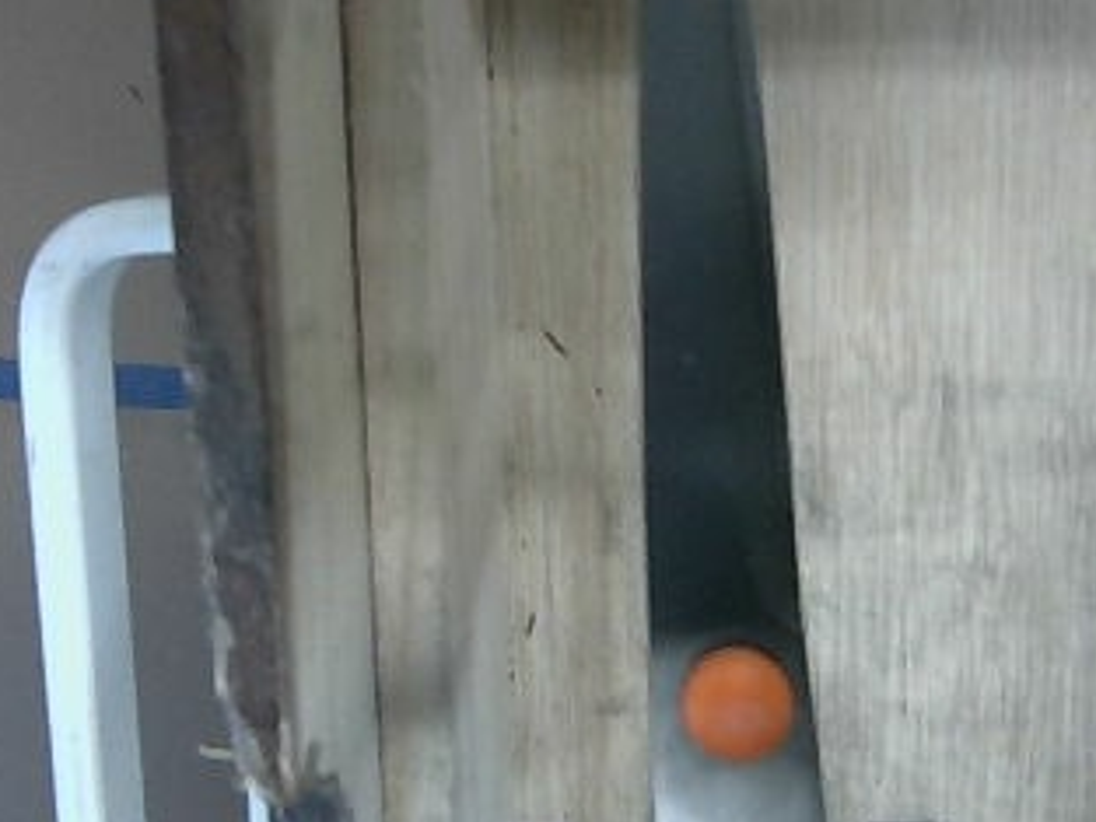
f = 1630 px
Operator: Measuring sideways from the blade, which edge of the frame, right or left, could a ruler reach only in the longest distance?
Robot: left
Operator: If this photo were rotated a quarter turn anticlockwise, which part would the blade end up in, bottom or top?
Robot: top
